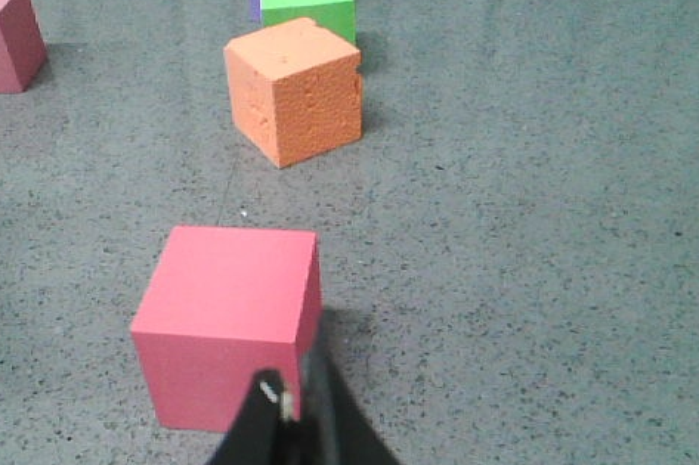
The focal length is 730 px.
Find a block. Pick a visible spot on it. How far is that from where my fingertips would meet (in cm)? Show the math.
Where the fingertips would meet: at (302, 423), depth ≈ 11.7 cm
Block: at (231, 306), depth ≈ 27.1 cm
Forward = object depth - fingertip depth = 27.1 - 11.7 = 15.4 cm
Right of the fingertips ≈ -2.2 cm
Down from the fingertips ≈ -0.1 cm
Straight-line distance = sqrt(forward^2 + right^2 + down^2) = sqrt(15.4^2 + (-2.2)^2 + (-0.1)^2) = 15.6 cm
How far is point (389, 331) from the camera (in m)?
0.335
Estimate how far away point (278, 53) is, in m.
0.425
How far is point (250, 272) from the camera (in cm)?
28.5
